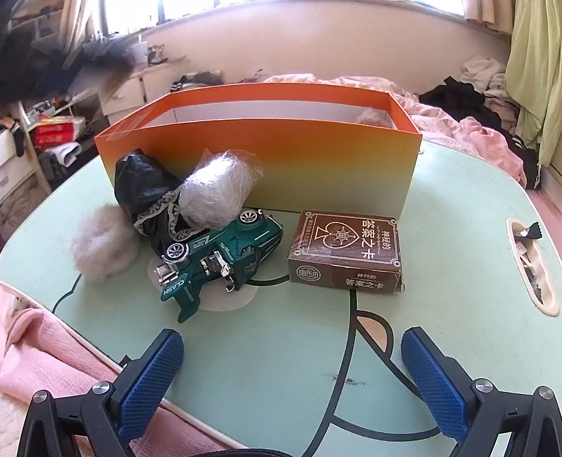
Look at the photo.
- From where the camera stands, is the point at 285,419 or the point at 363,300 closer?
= point at 285,419
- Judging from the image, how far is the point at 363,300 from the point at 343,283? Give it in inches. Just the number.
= 0.6
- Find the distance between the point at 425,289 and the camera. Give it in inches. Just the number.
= 5.0
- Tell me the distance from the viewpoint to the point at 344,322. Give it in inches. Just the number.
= 4.6
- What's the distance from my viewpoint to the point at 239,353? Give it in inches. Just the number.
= 4.2
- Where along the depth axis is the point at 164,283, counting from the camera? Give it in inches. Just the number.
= 4.5
